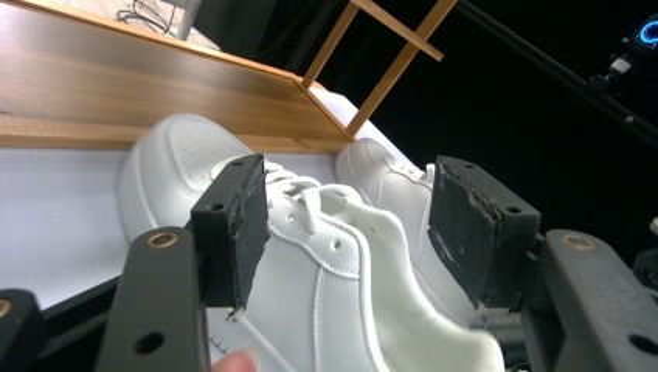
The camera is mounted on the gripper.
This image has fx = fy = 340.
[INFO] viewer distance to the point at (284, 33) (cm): 182.2
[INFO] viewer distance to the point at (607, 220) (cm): 101.0
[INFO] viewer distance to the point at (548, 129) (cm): 108.1
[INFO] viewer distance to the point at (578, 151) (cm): 104.1
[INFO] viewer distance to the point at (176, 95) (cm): 36.3
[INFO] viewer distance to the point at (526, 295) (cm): 7.8
